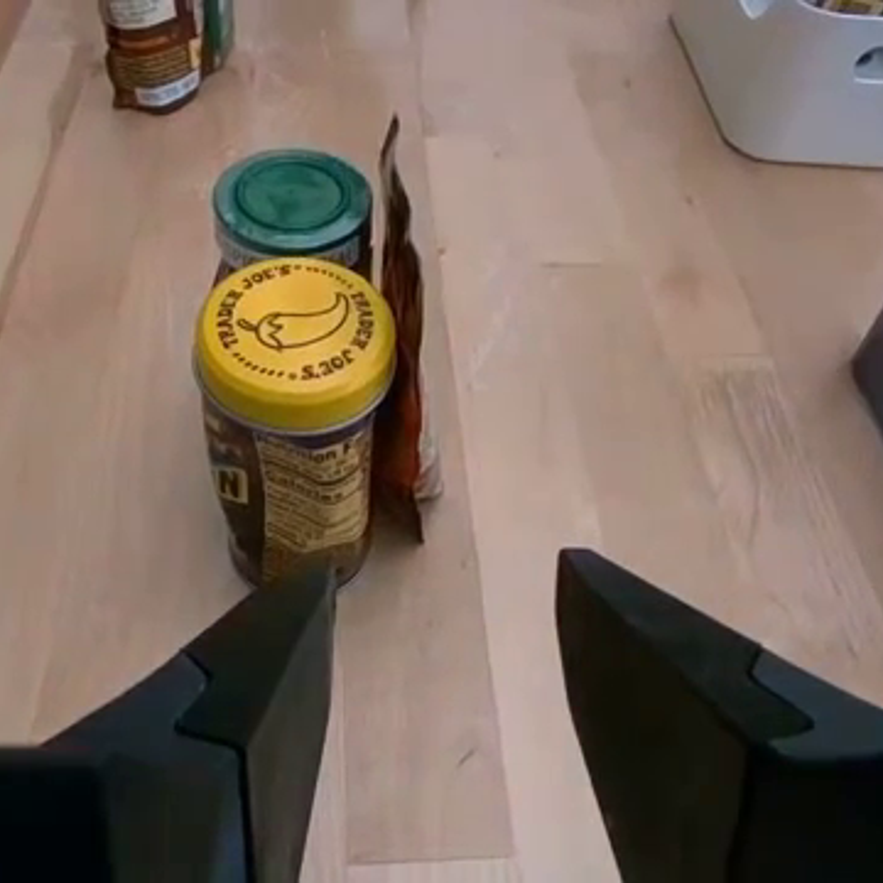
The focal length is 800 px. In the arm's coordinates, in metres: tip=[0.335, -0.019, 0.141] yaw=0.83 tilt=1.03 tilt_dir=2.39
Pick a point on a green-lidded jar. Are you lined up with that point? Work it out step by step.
Green-lidded jar: at (293, 209)
Where the gripper would land, going straight down: (396, 833)
Error right in the picture ≈ -0.032 m
Error up in the picture ≈ 0.131 m
Picture right, in the arm's axes = (cos(yaw), sin(yaw)) = (cos(0.83), sin(0.83)) = (0.675, 0.738)
Picture up, in the arm's axes = (-sin(yaw), cos(yaw)) = (-0.738, 0.675)
Move = error right × picture right + error up × picture up = -0.032 × (0.675, 0.738) + 0.131 × (-0.738, 0.675) = (-0.118, 0.065) m
New position = tip + move = (0.335, -0.019) + (-0.118, 0.065) = (0.217, 0.046) m
Distance to move = √((-0.118)² + 0.065²) = 0.135 m
Lined up (within 0.02 m)? 0.135 ≥ 0.02, so no
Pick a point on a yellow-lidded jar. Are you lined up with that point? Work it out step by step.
Yellow-lidded jar: at (293, 430)
Where the gripper would land, going straight down: (396, 833)
Error right in the picture ≈ -0.028 m
Error up in the picture ≈ 0.064 m
Picture right, in the arm's axes = (cos(yaw), sin(yaw)) = (cos(0.83), sin(0.83)) = (0.675, 0.738)
Picture up, in the arm's axes = (-sin(yaw), cos(yaw)) = (-0.738, 0.675)
Move = error right × picture right + error up × picture up = -0.028 × (0.675, 0.738) + 0.064 × (-0.738, 0.675) = (-0.066, 0.023) m
New position = tip + move = (0.335, -0.019) + (-0.066, 0.023) = (0.269, 0.004) m
Distance to move = √((-0.066)² + 0.023²) = 0.070 m
Lined up (within 0.02 m)? 0.070 ≥ 0.02, so no
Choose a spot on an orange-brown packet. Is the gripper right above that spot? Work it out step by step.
Orange-brown packet: at (403, 344)
Where the gripper would land, going straight down: (396, 833)
Error right in the picture ≈ -0.002 m
Error up in the picture ≈ 0.091 m
Picture right, in the arm's axes = (cos(yaw), sin(yaw)) = (cos(0.83), sin(0.83)) = (0.675, 0.738)
Picture up, in the arm's axes = (-sin(yaw), cos(yaw)) = (-0.738, 0.675)
Move = error right × picture right + error up × picture up = -0.002 × (0.675, 0.738) + 0.091 × (-0.738, 0.675) = (-0.069, 0.060) m
New position = tip + move = (0.335, -0.019) + (-0.069, 0.060) = (0.266, 0.041) m
Distance to move = √((-0.069)² + 0.060²) = 0.091 m
Lined up (within 0.02 m)? 0.091 ≥ 0.02, so no
